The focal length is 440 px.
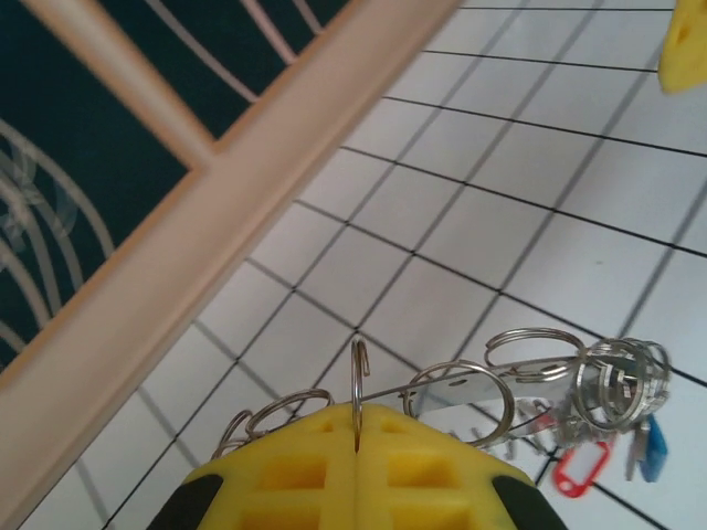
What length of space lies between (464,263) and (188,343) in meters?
0.333

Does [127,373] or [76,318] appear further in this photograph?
[127,373]

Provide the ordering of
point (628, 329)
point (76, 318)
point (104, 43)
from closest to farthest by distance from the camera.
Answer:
point (628, 329)
point (104, 43)
point (76, 318)

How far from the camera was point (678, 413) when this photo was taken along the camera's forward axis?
0.971 feet

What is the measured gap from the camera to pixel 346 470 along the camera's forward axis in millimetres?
66

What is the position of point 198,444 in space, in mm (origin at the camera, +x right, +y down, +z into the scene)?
(-155, 179, 440)

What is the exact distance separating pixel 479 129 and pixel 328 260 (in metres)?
0.234

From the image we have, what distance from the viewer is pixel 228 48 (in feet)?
1.600

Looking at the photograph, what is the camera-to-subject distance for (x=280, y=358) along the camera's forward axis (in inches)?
17.94

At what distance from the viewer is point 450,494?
0.196 ft

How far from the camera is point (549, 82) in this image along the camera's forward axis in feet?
1.660

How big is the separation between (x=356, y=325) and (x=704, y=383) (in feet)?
0.913

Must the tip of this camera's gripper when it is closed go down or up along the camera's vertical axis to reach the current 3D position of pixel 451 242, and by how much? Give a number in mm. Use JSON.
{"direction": "up", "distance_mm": 60}

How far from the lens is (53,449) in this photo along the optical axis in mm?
517

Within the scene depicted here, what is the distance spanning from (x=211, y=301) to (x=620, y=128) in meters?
0.492

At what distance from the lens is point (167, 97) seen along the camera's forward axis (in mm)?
462

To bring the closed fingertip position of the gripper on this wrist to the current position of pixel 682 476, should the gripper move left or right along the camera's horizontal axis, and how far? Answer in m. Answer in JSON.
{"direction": "right", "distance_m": 0.212}

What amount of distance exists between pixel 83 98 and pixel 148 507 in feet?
1.311

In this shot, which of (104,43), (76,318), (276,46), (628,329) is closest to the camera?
(628,329)

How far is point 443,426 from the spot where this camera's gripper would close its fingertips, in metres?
0.287

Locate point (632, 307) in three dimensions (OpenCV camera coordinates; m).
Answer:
(0.223, 0.032, 0.343)

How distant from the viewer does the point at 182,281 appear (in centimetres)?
55.7

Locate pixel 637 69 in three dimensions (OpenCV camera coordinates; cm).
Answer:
(30.8, -21.3, 46.5)

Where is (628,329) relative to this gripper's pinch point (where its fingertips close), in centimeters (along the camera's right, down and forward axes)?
(21.4, 1.4, 24.3)

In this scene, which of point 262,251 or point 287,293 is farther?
point 262,251

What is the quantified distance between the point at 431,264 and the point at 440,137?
0.596 ft

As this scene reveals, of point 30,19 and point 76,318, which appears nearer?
point 30,19
